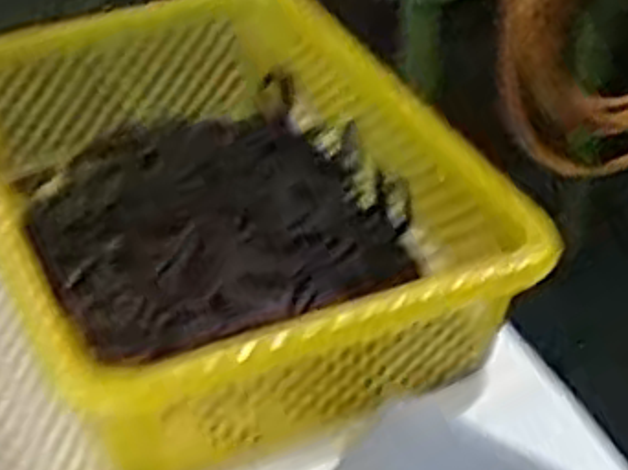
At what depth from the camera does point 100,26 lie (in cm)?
77.2

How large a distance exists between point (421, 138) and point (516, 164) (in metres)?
0.901

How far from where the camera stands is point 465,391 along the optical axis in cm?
61.0

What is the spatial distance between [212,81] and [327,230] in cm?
16.7

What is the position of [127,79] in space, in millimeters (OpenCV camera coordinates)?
(-125, -104, 789)

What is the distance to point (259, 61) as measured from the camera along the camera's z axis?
2.649 ft

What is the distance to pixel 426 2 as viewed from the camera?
1.393 metres

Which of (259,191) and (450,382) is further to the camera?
(259,191)

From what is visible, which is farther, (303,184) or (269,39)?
(269,39)

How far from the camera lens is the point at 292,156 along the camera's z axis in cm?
75.9

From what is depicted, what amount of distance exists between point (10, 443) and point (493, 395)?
0.823 ft

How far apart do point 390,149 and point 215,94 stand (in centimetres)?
16.5

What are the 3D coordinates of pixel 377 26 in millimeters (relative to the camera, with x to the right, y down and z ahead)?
(83, -273, 1560)

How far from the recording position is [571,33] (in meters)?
1.425

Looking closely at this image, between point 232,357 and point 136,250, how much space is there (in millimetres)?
206

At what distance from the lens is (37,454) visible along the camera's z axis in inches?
22.84

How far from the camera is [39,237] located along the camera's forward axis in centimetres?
69.6

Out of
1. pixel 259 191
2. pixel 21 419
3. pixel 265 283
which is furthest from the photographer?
pixel 259 191

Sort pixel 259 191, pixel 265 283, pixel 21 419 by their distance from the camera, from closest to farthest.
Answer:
pixel 21 419, pixel 265 283, pixel 259 191

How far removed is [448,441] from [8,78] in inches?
15.14

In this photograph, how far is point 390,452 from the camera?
536mm

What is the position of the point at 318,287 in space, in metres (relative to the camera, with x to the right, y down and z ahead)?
(0.003, 0.030, 0.655)

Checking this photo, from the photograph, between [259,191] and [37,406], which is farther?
[259,191]
